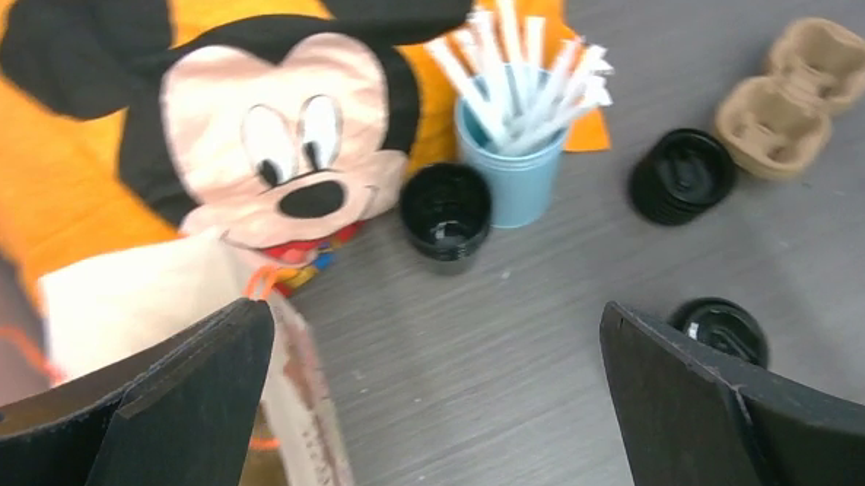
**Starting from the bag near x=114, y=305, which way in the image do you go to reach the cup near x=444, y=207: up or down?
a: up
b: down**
a

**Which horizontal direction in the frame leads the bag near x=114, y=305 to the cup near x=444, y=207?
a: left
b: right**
b

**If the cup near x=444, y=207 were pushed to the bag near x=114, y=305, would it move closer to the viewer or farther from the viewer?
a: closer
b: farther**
a

